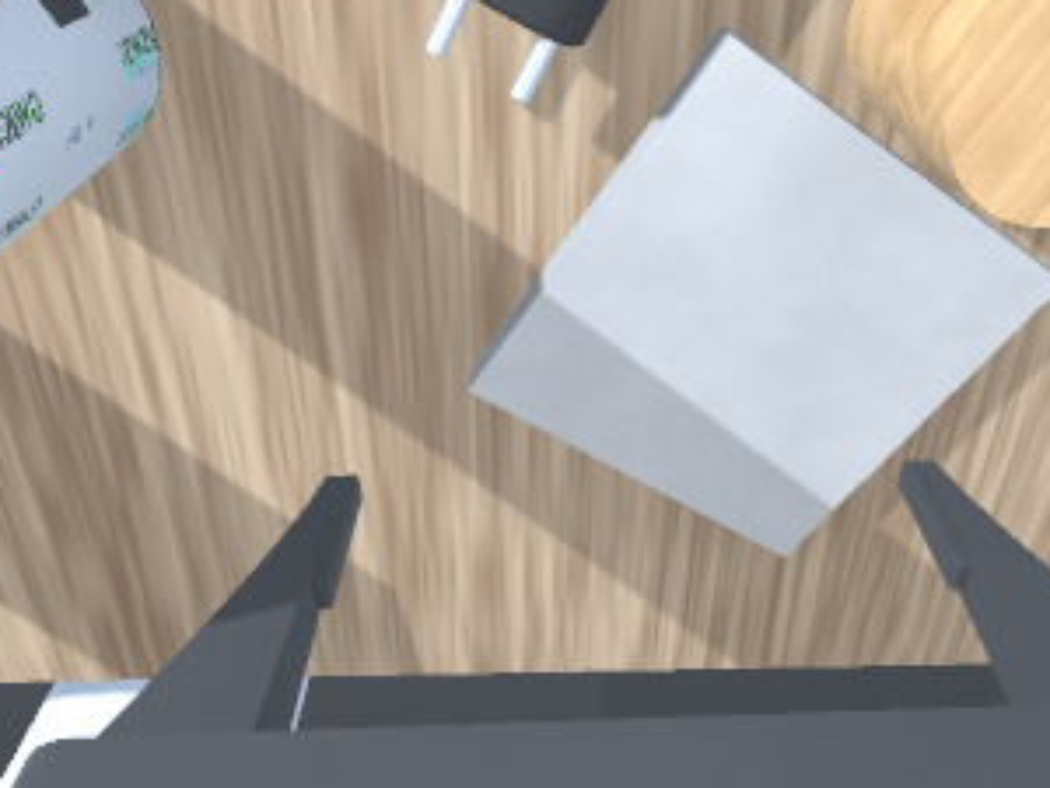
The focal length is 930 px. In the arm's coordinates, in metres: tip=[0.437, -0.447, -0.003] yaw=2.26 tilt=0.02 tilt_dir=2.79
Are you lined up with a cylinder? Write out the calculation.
Cylinder: pixel (1034, 64)
Spot straight below the gripper: (606, 294)
Gap right in the image: about 0.066 m
Gap up in the image: about 0.064 m
Image right, in the arm's axes = (cos(yaw), sin(yaw)) = (cos(2.26), sin(2.26)) = (-0.636, 0.772)
Image up, in the arm's axes = (-sin(yaw), cos(yaw)) = (-0.772, -0.636)
Move = gap right * image right + gap up * image up = 0.066 * (-0.636, 0.772) + 0.064 * (-0.772, -0.636) = (-0.091, 0.010) m
Target = tip + move = (0.437, -0.447) + (-0.091, 0.010) = (0.346, -0.437) m
Distance to move = sqrt((-0.091)^2 + 0.010^2) = 0.092 m
Lined up (within 0.02 m)? 0.092 >= 0.02, so no
